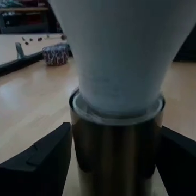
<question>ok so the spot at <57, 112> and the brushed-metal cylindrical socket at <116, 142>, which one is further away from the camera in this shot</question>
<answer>spot at <57, 112></answer>
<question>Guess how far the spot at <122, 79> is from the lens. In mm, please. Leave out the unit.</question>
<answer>64</answer>
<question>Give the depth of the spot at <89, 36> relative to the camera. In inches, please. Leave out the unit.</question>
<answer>2.2</answer>
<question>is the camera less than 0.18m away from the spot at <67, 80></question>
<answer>No</answer>
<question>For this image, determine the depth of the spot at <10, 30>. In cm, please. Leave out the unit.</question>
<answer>328.5</answer>
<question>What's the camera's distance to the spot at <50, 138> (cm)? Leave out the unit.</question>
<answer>8.0</answer>
